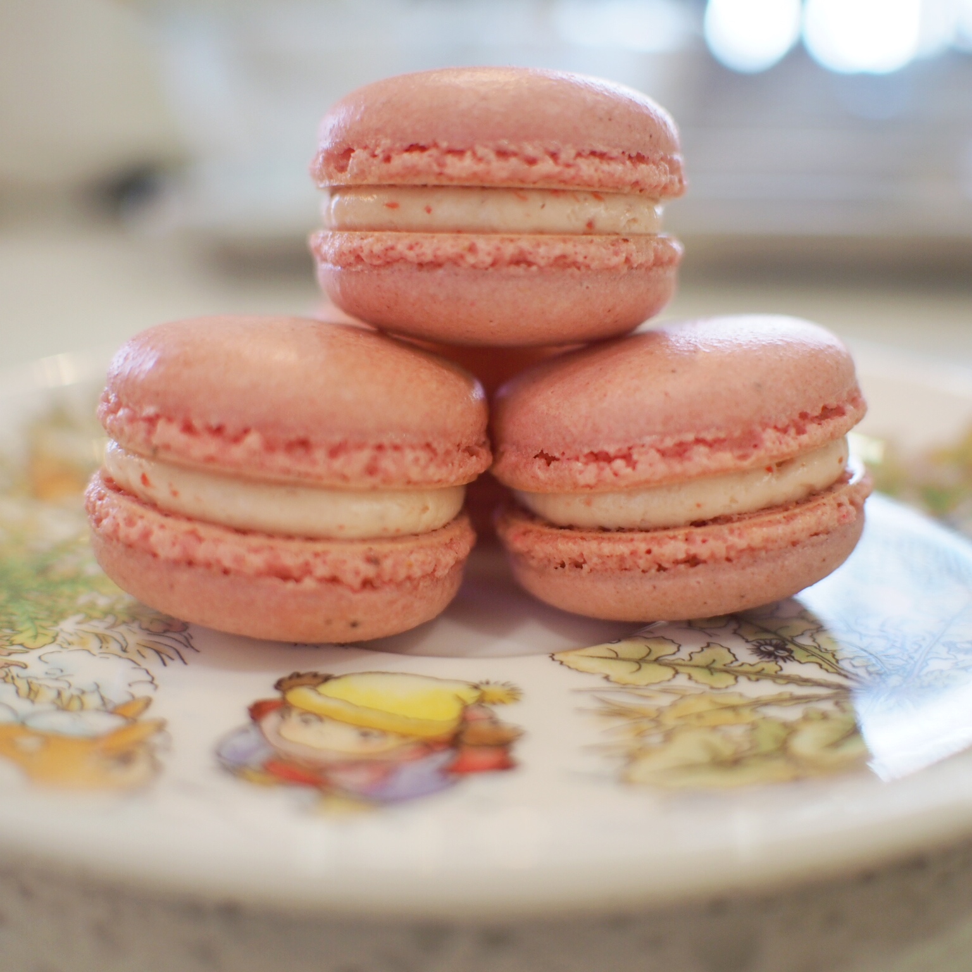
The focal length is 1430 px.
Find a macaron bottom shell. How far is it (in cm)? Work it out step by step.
Location: (275, 574)
Edges: (94, 551), (456, 592)
Apparent size = sqrt((456 - 94)^2 + (592 - 551)^2) = 364 px
True size: about 4.2 cm
Distance = focal length * true size / apparent size = 1430 * 4.2 / 364 = 16.5 cm
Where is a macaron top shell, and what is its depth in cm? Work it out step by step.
Location: (297, 404)
Edges: (107, 383), (483, 427)
Apparent size = sqrt((483 - 107)^2 + (427 - 383)^2) = 379 px
True size: about 4.3 cm
Distance = focal length * true size / apparent size = 1430 * 4.3 / 379 = 16.2 cm
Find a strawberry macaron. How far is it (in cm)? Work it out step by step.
Location: (285, 477)
Edges: (107, 457), (460, 495)
Apparent size = sqrt((460 - 107)^2 + (495 - 457)^2) = 355 px
True size: about 4.1 cm
Distance = focal length * true size / apparent size = 1430 * 4.1 / 355 = 16.5 cm
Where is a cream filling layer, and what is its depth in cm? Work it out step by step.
Location: (282, 500)
Edges: (104, 469), (448, 521)
Apparent size = sqrt((448 - 104)^2 + (521 - 469)^2) = 348 px
True size: about 4.0 cm
Distance = focal length * true size / apparent size = 1430 * 4.0 / 348 = 16.4 cm
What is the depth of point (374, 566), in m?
0.17
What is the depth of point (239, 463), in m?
0.16
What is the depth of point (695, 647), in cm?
17.1
